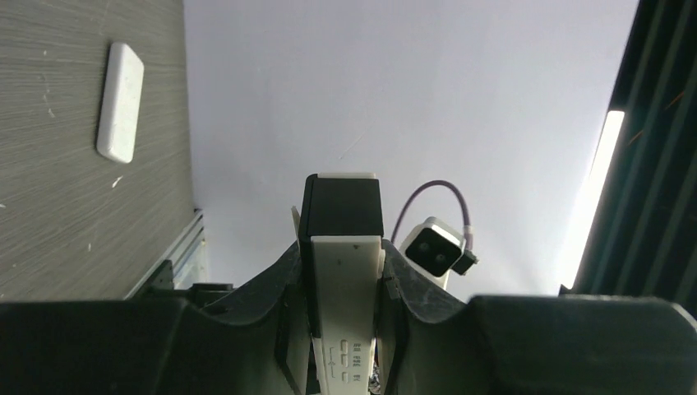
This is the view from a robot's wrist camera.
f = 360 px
**Verify: point (682,266) has smaller depth from the camera than point (510,206). (yes/no)**
No.

**Which is the far one, point (563,55) or point (636,64)? Reply in plain English.**
In this photo, of point (563,55) and point (636,64), the more distant one is point (636,64).

**So how far away from us is point (315,44) in this picture? Roughly is fine. Reply in plain English.**
The z-distance from the camera to point (315,44) is 28 inches.

**Camera-to-point (30,181) range? Roughly is fine. Reply in plain English.**
The depth of point (30,181) is 12 inches.

**What's the 3D distance point (563,55) to point (315,44)? Roughly is fine. Reply in plain English.**
The distance from point (563,55) to point (315,44) is 21 inches.

**How far into the scene is point (261,256), counting from the camera? Roughly is fine. Reply in plain English.**
The estimated depth of point (261,256) from the camera is 33 inches.

**How long would a straight line from point (510,206) to point (636,64) be? Roughly is fine. Reply in plain English.**
Point (510,206) and point (636,64) sit about 80 inches from each other.

